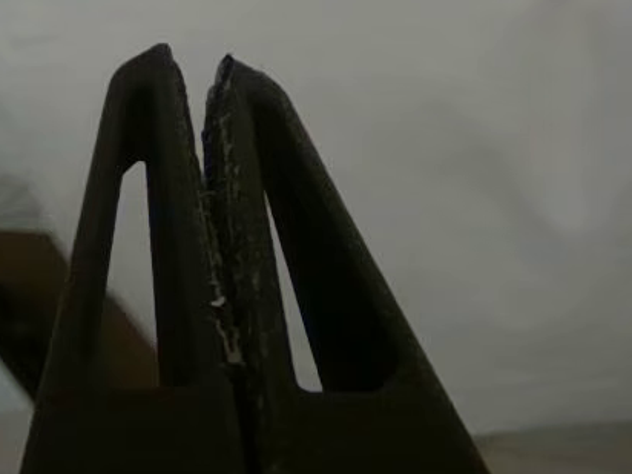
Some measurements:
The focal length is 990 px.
### In this photo, does pixel x=382, y=66 lie less than 7.6 in from the point the shot was taken from?
nope

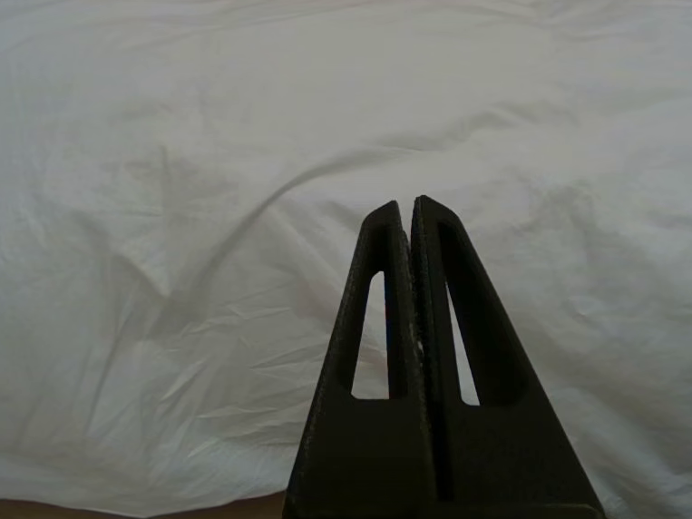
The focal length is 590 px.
### In this photo, does the duvet near x=136, y=140 lie less than 40 in from the point the shot was taken from?
yep

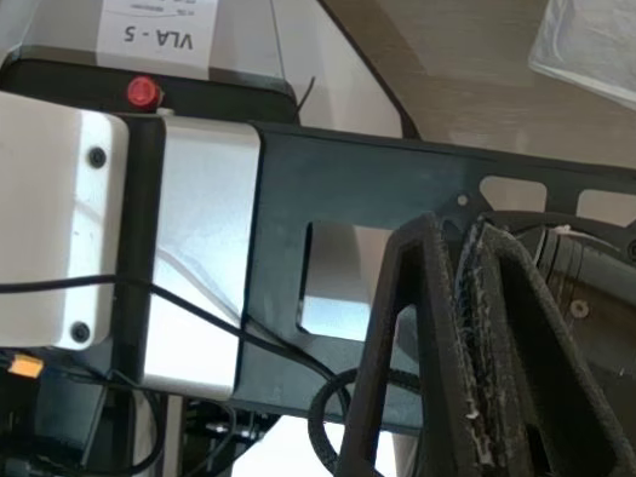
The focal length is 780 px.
### In this photo, does pixel x=136, y=80 lie less than 20 in from the point the shot was taken from?
nope

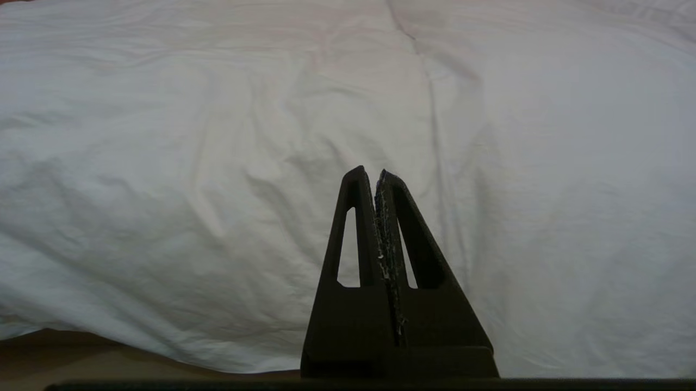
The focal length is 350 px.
### In this photo, does pixel x=312, y=17 lie less than 20 in from the point the shot was taken from?
nope

